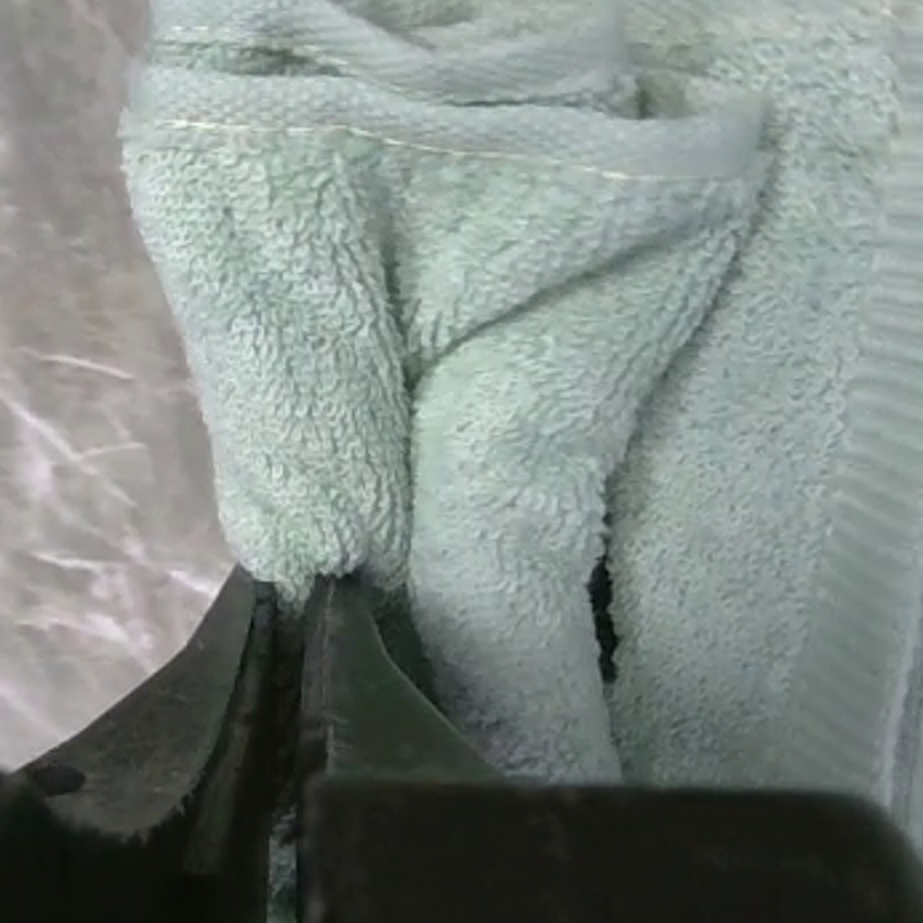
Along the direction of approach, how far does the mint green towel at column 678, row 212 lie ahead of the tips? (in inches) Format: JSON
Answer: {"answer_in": 0.3}
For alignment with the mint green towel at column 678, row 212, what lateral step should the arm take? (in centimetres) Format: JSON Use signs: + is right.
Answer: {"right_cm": 4.1}
